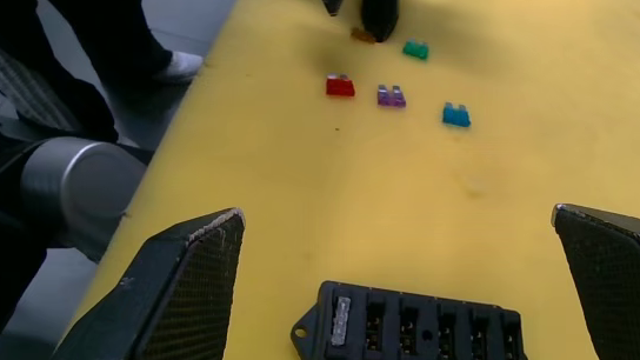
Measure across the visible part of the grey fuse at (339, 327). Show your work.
Physical span ≈ 2.1 cm
Edge pixels: (337, 346), (344, 296)
Span in pixels = √((344 − 337)² + (346 − 296)²) = 50 px
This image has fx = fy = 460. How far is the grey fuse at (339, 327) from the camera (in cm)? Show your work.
Depth = focal length × physical span ÷ span in pixels = 460 × 2.1 ÷ 50 = 19.3 cm
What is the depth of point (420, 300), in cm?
20.1
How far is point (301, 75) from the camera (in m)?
0.302
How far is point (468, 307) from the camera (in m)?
0.203
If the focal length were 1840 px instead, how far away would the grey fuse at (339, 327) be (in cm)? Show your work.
Depth = focal length × physical span ÷ span in pixels = 1840 × 2.1 ÷ 50 = 77.3 cm
